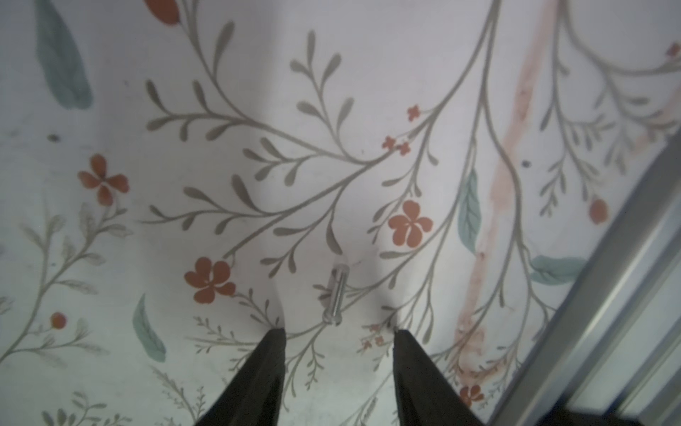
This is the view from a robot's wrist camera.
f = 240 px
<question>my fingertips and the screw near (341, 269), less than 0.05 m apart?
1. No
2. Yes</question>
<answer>2. Yes</answer>
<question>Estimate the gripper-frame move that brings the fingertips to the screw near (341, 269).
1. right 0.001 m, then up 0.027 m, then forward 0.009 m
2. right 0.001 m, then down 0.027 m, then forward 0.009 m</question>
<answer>1. right 0.001 m, then up 0.027 m, then forward 0.009 m</answer>
